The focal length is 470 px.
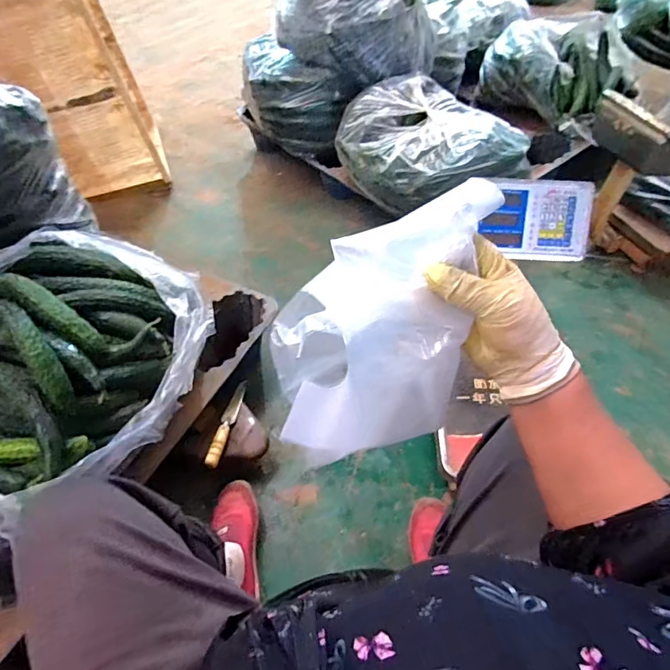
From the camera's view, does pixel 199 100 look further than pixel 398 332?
Yes

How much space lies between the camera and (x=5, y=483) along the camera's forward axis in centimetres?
60.5

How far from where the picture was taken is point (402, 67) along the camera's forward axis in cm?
134.2

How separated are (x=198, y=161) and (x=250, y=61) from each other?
0.446 meters

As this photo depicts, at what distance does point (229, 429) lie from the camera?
0.908m

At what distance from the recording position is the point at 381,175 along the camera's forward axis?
44.78 inches

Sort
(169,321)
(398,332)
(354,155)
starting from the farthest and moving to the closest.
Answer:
(354,155) → (169,321) → (398,332)

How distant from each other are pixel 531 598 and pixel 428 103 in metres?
1.268

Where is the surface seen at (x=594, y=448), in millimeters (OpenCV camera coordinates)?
(192, 85, 346)

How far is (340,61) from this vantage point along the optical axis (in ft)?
4.265

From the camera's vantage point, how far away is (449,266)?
1.124 ft

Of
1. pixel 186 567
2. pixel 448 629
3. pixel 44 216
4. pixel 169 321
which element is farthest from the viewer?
pixel 44 216

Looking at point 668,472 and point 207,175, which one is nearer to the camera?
point 668,472

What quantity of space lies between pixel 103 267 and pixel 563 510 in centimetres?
78.4

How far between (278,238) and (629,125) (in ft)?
3.159

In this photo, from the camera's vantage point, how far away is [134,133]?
144.2 cm

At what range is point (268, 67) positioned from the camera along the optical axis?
140.2cm

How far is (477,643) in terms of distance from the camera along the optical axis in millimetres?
186

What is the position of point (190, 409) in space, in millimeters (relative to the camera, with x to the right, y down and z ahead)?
(-274, 141, 888)

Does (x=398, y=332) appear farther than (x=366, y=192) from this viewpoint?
No

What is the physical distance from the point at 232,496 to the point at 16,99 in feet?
2.942

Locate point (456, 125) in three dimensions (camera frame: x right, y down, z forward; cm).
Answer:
(30.4, -52.6, 117.3)

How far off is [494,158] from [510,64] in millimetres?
669
